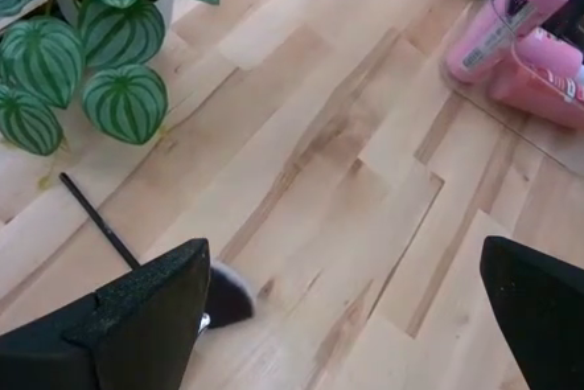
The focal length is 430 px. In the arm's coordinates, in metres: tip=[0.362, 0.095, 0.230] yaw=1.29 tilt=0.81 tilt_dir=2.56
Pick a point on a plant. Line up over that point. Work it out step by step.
Plant: at (79, 44)
Going straight down, the gripper lands at: (228, 329)
Error right in the image ≈ -0.123 m
Error up in the image ≈ 0.173 m
Image right, in the arm's axes = (cos(yaw), sin(yaw)) = (cos(1.29), sin(1.29)) = (0.277, 0.961)
Image up, in the arm's axes = (-sin(yaw), cos(yaw)) = (-0.961, 0.277)
Move = error right × image right + error up × image up = -0.123 × (0.277, 0.961) + 0.173 × (-0.961, 0.277) = (-0.200, -0.070) m
Target = tip + move = (0.362, 0.095) + (-0.200, -0.070) = (0.162, 0.025) m
Length of the move = √((-0.200)² + (-0.070)²) = 0.212 m
Lined up already (within 0.02 m)? 0.212 ≥ 0.02, so no
